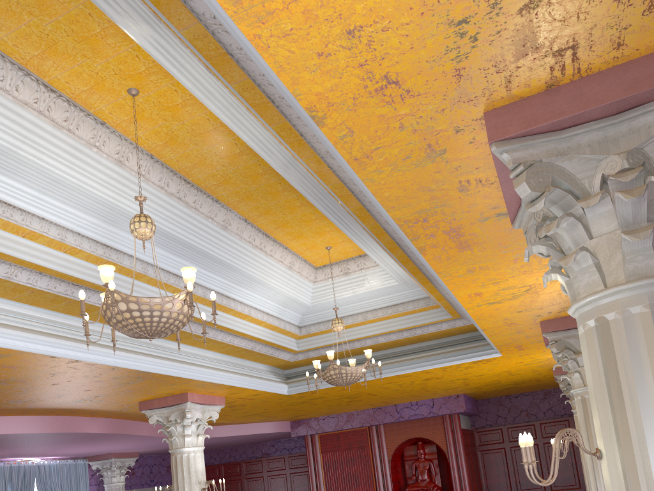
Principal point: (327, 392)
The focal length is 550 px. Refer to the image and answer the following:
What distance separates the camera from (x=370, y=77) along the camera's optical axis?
86.3 inches

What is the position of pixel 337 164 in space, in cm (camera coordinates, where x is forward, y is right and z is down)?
(386, 7, -161)

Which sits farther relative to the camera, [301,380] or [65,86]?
[301,380]

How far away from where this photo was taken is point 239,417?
13411 millimetres

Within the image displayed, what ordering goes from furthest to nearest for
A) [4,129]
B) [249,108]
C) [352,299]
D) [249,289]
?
[352,299] → [249,289] → [4,129] → [249,108]

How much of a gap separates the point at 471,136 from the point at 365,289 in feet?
19.9

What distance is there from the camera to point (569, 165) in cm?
248

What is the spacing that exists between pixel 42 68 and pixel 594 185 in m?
4.02

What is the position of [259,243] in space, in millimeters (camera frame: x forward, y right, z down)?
(7307, -900, -1986)

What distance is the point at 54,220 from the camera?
508cm

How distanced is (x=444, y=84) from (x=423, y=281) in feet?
15.1

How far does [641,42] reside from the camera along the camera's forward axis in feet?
7.13

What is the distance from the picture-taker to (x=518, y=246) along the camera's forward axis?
421 centimetres

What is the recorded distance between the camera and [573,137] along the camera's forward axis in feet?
8.01

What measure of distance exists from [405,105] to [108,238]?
4157 millimetres

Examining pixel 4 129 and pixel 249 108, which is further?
pixel 4 129

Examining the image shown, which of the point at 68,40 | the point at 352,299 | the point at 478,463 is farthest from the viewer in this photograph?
the point at 478,463

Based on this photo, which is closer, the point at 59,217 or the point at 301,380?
the point at 59,217

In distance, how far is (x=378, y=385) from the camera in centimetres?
1066

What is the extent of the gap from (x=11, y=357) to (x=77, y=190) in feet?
6.27

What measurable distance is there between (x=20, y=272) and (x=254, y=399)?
5825 millimetres

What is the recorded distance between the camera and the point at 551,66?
225 centimetres

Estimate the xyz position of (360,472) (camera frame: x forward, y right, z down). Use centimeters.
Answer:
(1516, 93, 220)
